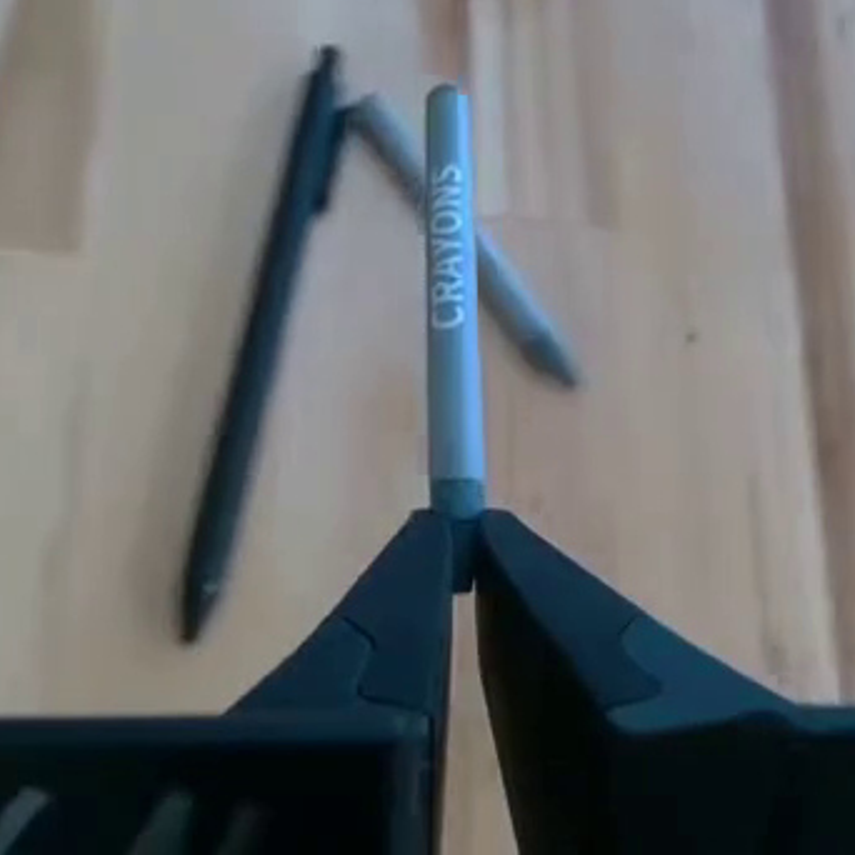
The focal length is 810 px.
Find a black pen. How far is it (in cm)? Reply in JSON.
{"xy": [318, 126], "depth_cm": 19.5}
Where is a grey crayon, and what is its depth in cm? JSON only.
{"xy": [373, 121], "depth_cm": 20.2}
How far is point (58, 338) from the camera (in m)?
0.181
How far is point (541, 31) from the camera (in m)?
0.220
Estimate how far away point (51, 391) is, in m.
0.178
